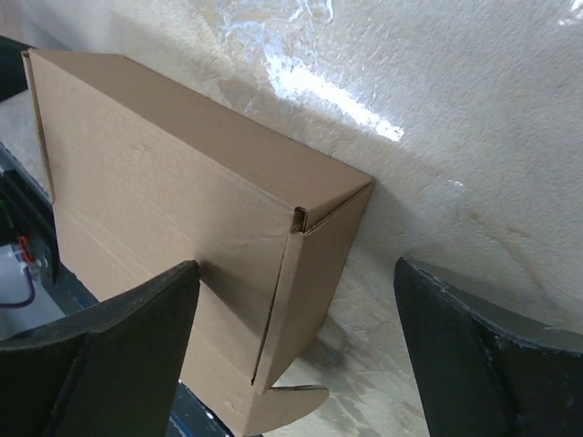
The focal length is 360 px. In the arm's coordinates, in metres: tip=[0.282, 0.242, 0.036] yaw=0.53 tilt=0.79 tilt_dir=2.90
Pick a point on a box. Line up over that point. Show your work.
Box: at (162, 177)
Spot straight below the gripper: (295, 267)
Offset right in the image ≈ -0.050 m
Offset up in the image ≈ 0.035 m
Image right, in the arm's axes = (cos(yaw), sin(yaw)) = (cos(0.53), sin(0.53)) = (0.863, 0.506)
Image up, in the arm's axes = (-sin(yaw), cos(yaw)) = (-0.506, 0.863)
Move = offset right * image right + offset up * image up = -0.050 * (0.863, 0.506) + 0.035 * (-0.506, 0.863) = (-0.061, 0.005) m
Target = tip + move = (0.282, 0.242) + (-0.061, 0.005) = (0.221, 0.247) m
Length of the move = sqrt((-0.061)^2 + 0.005^2) = 0.061 m
Lined up to begin with (within 0.02 m)? 0.061 >= 0.02, so no
